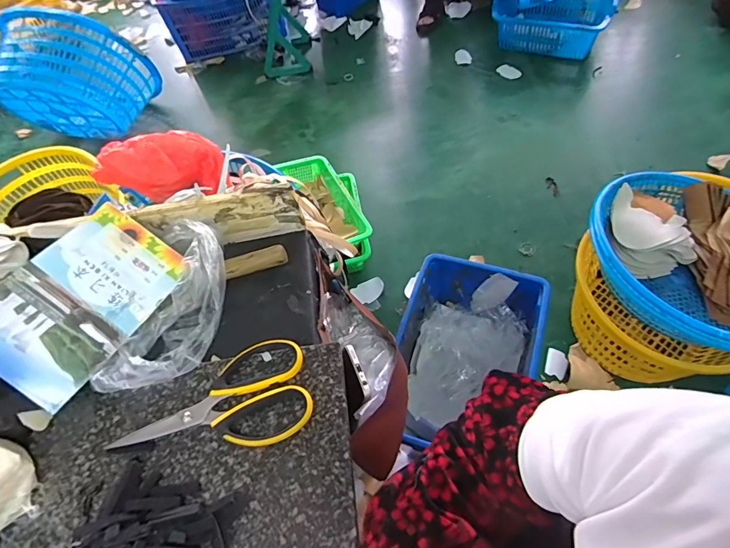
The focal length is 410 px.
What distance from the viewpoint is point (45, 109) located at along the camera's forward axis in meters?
1.746

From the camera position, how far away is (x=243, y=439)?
1.440ft

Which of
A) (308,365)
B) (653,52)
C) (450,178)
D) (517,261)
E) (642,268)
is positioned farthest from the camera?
(653,52)

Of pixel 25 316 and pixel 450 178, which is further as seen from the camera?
pixel 450 178

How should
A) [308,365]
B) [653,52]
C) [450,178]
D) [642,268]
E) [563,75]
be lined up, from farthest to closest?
[653,52] > [563,75] > [450,178] > [642,268] > [308,365]

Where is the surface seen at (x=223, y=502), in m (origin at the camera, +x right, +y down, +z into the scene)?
(-0.135, 0.221, 0.412)

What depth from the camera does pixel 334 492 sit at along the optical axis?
408 mm

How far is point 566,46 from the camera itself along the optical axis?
165.3cm

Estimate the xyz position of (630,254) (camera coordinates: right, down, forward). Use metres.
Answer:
(0.667, -0.049, 0.985)

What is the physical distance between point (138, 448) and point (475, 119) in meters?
1.675

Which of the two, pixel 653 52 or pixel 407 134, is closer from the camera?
pixel 407 134

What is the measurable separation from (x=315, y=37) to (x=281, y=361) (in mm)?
2036

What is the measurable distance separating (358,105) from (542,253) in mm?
1057

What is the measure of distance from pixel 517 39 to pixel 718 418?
1996 millimetres

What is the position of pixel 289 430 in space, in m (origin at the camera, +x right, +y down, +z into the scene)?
(-0.077, 0.164, 0.443)

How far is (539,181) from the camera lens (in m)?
1.435

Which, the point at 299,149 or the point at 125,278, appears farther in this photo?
the point at 299,149

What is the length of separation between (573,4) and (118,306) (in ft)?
7.342

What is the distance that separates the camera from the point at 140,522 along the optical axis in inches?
15.95

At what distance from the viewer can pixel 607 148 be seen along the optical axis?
1.424 m

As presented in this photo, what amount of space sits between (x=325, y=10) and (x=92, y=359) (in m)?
2.217

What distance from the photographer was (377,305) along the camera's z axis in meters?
1.328

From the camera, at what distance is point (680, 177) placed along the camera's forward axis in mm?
1030
